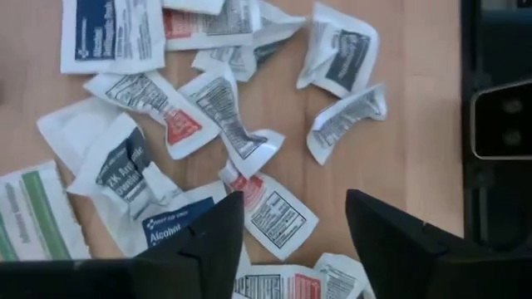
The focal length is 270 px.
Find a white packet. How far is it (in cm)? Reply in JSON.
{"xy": [113, 40], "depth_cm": 13.5}
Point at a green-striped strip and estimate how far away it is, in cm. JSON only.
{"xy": [58, 250], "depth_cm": 12.5}
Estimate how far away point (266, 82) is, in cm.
15.2
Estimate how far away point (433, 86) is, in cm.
17.7
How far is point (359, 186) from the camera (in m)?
0.161
